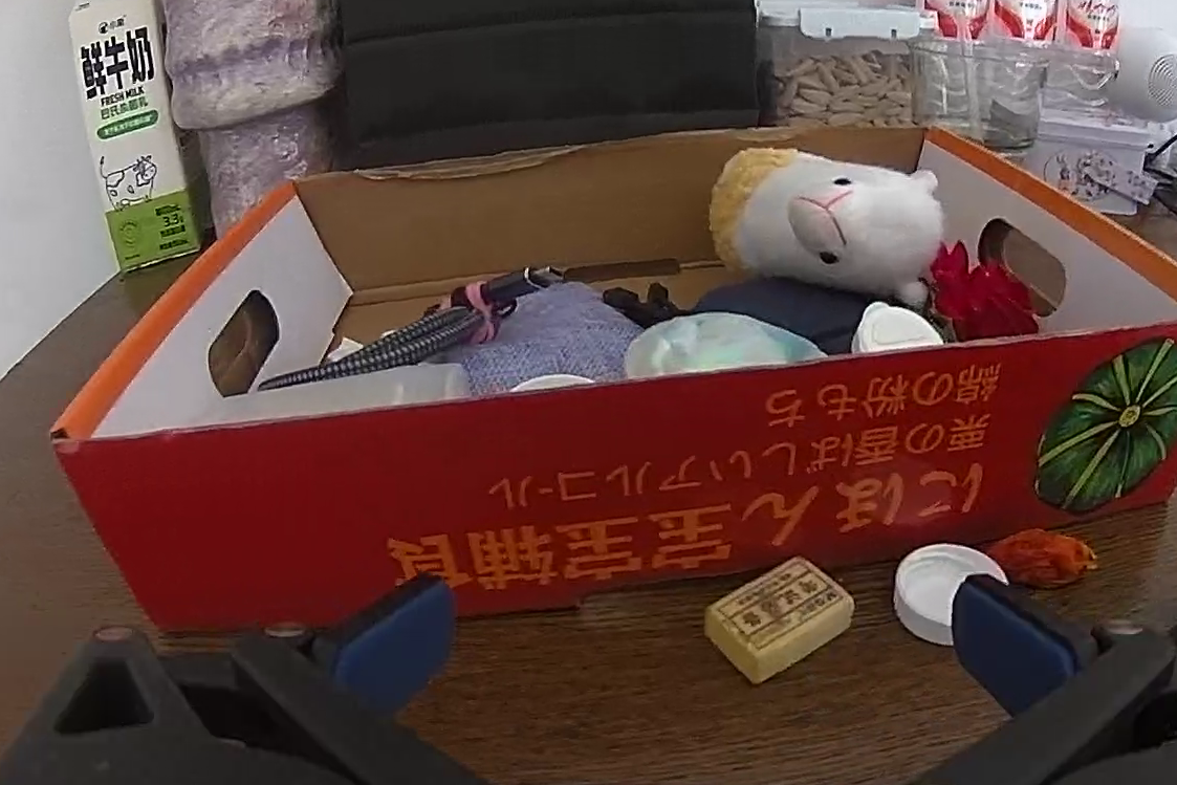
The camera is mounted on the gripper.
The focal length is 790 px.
Which direction, right or left, gets the tan block at (x=781, y=617) over to the orange scrap?
Right
For the orange scrap, the stationary target, which direction must the plush sheep be moved horizontally in the image?
Right
Is the red cardboard box at (x=608, y=516) sitting left or right of the plush sheep in the photo?
Left
